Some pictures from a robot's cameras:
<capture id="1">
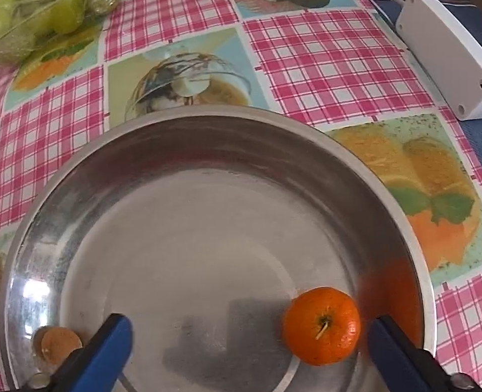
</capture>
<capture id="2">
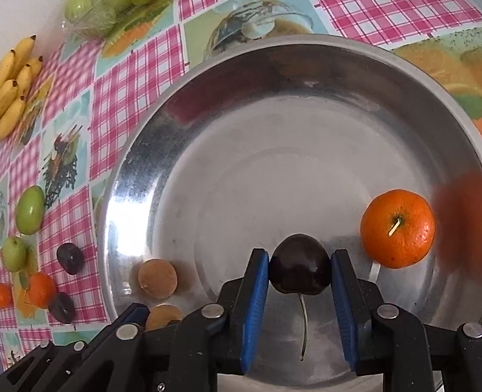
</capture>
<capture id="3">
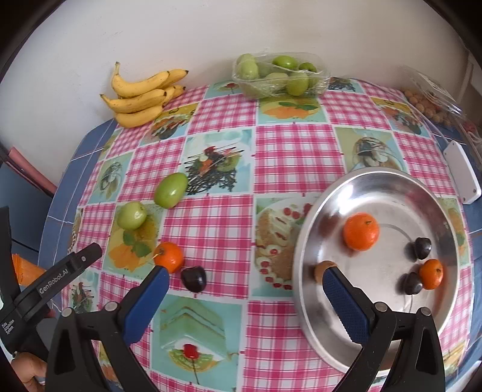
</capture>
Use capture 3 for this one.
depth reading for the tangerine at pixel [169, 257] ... 18.8 centimetres
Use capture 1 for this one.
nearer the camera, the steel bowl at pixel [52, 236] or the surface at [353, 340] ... the surface at [353, 340]
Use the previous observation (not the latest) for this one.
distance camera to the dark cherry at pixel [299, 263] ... 11.4 centimetres
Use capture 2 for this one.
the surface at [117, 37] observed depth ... 29.2 centimetres
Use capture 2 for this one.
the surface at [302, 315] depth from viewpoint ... 14.8 centimetres
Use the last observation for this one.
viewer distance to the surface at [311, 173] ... 22.7 centimetres
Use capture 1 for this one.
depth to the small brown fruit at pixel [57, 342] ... 13.6 centimetres
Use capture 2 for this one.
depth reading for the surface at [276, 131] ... 17.5 centimetres
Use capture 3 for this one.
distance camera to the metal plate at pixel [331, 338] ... 14.0 centimetres
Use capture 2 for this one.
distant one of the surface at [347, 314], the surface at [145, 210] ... the surface at [145, 210]
